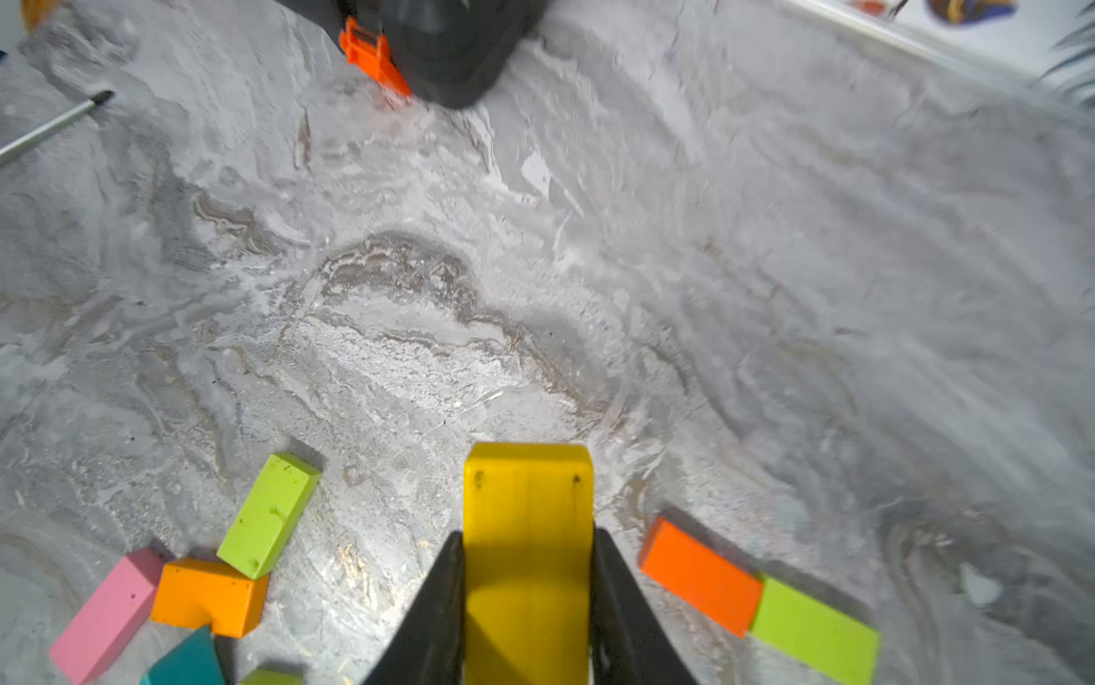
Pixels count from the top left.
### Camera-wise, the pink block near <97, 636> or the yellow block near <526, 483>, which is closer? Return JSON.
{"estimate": "yellow block"}

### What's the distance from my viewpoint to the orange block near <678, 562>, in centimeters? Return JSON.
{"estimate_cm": 21.3}

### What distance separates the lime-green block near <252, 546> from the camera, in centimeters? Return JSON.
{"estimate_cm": 22.6}

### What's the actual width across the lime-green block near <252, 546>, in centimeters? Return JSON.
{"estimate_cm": 3.2}

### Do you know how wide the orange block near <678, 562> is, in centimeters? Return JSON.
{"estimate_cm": 2.9}

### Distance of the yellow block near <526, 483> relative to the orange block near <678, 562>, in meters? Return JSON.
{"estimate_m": 0.178}

